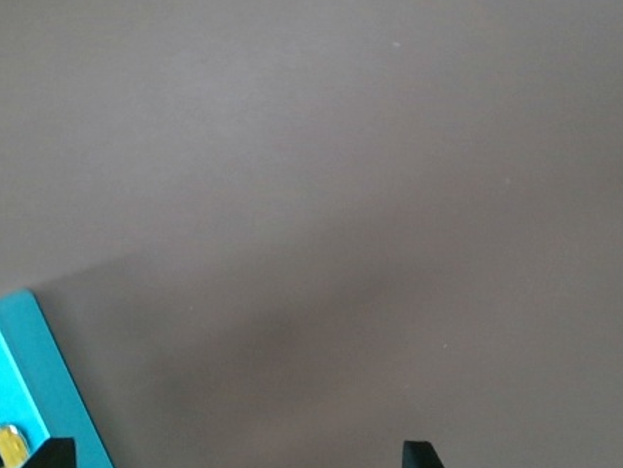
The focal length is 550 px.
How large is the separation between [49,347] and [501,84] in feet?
1.679

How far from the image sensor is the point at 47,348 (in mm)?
520

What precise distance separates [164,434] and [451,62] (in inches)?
18.84

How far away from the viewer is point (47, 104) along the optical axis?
1.679 feet

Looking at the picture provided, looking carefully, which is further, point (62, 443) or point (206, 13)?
point (206, 13)

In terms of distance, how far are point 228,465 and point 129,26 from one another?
459mm

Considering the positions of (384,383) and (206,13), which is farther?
(384,383)

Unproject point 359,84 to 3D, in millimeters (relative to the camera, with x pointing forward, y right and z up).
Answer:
(539, 46, 144)

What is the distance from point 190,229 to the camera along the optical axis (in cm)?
54.3

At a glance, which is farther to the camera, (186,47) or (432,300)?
(432,300)

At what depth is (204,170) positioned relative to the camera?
1.759 feet

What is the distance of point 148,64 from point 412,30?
253 mm

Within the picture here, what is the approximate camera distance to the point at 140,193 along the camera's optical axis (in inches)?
20.98

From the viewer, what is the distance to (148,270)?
0.546 m

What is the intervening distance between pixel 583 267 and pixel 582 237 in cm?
3.2

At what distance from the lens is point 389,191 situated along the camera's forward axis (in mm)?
558

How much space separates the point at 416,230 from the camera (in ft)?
1.859

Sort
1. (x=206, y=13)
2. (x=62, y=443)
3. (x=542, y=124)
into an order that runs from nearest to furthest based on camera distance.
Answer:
(x=62, y=443)
(x=206, y=13)
(x=542, y=124)

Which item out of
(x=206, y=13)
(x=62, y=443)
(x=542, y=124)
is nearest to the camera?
(x=62, y=443)

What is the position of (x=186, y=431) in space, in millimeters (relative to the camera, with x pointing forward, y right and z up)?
(576, -134, -210)

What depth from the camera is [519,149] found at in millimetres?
564

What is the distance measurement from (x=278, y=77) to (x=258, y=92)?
0.023 meters

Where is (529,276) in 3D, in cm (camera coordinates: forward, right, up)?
(58.6, 22.5, -4.4)
